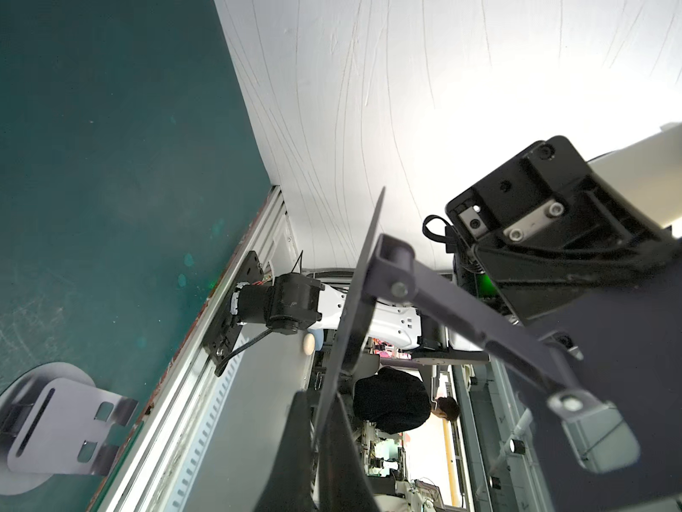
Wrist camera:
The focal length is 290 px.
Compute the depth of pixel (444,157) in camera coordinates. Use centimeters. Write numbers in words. sixty centimetres
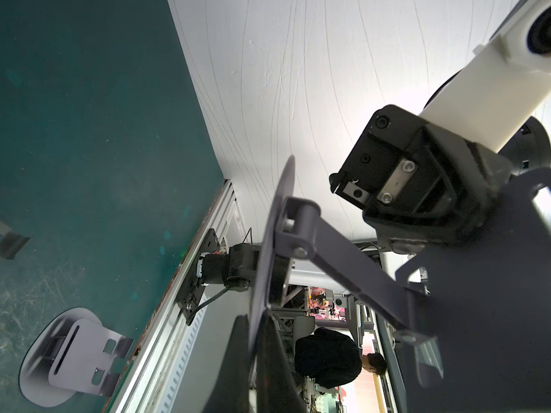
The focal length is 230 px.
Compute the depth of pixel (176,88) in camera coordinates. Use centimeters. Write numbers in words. forty-seven centimetres
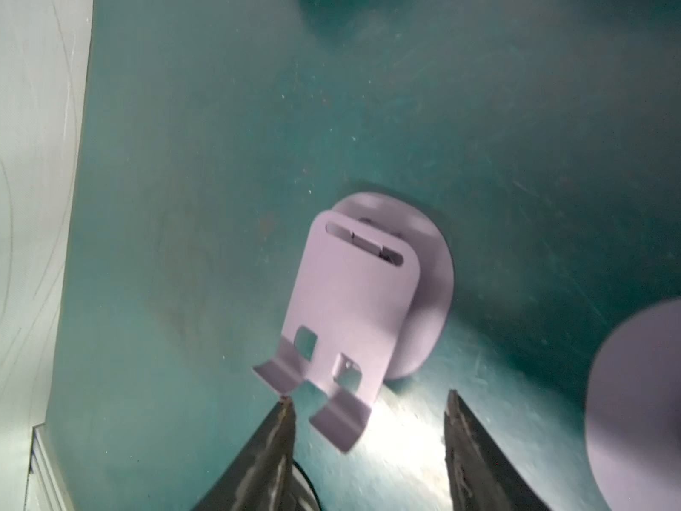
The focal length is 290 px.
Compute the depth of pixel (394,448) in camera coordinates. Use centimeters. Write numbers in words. fourteen centimetres
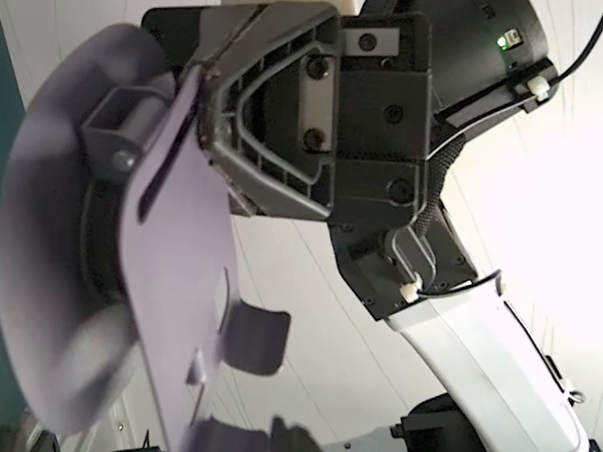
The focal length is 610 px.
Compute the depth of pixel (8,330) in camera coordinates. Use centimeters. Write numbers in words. ten centimetres
